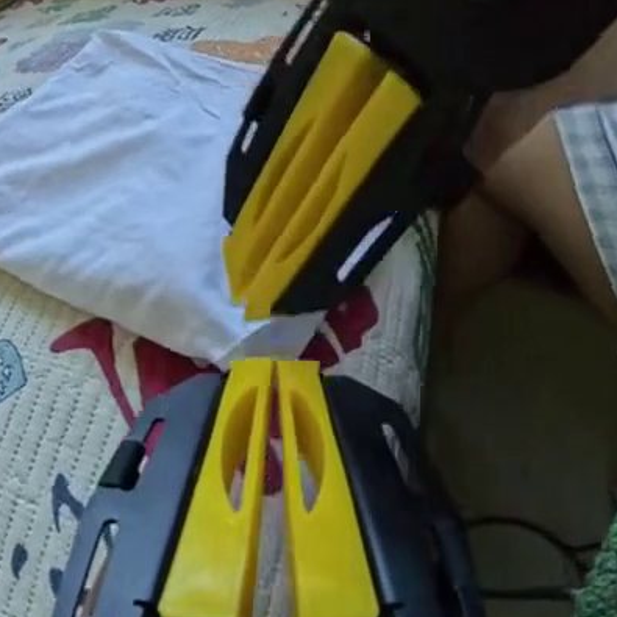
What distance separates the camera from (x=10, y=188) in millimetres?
260

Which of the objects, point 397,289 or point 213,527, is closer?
point 213,527

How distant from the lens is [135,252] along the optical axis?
23.9cm

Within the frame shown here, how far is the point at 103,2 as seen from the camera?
599 mm

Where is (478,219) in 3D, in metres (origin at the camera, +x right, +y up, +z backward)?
(0.174, 0.092, -0.429)

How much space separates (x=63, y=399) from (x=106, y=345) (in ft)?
0.125

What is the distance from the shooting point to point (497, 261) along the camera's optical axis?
468 millimetres

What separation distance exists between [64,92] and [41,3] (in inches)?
24.98

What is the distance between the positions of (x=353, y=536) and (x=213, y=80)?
37.6 cm

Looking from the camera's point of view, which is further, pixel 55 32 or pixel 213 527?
pixel 55 32

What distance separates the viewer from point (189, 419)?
93 mm

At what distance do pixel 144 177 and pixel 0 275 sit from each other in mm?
119

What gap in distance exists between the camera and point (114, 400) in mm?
207

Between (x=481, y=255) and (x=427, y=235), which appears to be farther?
(x=481, y=255)

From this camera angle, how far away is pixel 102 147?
11.04 inches

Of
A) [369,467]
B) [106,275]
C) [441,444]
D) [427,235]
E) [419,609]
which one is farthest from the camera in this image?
[441,444]

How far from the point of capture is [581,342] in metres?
0.740

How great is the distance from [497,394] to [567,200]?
0.462 meters

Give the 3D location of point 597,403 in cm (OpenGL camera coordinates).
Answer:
(51.5, -15.5, -67.5)

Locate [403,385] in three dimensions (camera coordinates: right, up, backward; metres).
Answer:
(0.055, -0.043, -0.247)

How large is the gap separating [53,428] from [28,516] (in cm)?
4.7

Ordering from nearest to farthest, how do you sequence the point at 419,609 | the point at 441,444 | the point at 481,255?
the point at 419,609 → the point at 481,255 → the point at 441,444

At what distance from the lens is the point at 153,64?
1.138ft
